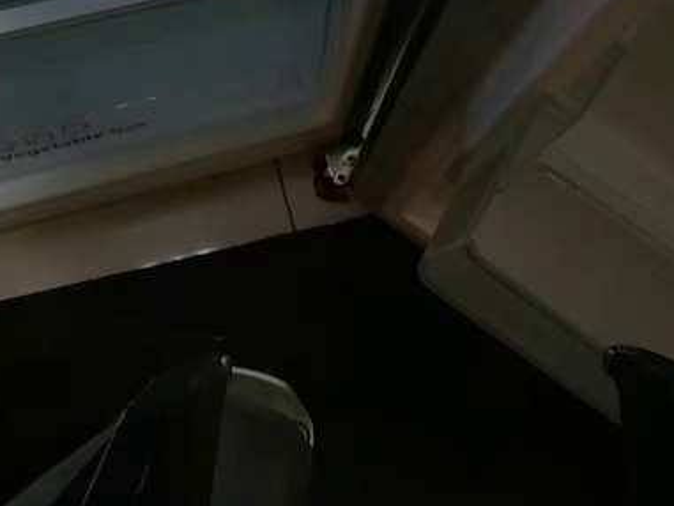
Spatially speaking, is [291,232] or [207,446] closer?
[207,446]

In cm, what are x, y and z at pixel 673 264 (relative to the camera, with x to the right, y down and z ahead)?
(15.4, 0.5, 32.3)

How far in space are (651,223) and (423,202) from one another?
22.9 centimetres

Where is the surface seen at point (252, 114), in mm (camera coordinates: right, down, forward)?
(-65, -107, 558)

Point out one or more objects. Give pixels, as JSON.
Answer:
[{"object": "dark floor", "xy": [374, 303]}]

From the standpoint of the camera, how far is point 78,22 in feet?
1.155

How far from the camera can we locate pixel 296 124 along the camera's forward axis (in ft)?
1.978

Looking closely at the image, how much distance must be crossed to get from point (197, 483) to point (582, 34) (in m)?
0.161

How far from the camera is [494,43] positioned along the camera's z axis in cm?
28.4

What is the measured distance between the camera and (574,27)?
0.650 ft

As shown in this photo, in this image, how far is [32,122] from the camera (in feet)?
1.519

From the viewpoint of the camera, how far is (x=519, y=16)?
0.841 feet

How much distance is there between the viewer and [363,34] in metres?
0.434

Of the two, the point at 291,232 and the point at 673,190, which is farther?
the point at 291,232

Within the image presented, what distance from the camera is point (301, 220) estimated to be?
68.5 centimetres

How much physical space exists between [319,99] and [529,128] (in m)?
0.352

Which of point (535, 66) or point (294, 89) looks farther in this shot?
point (294, 89)
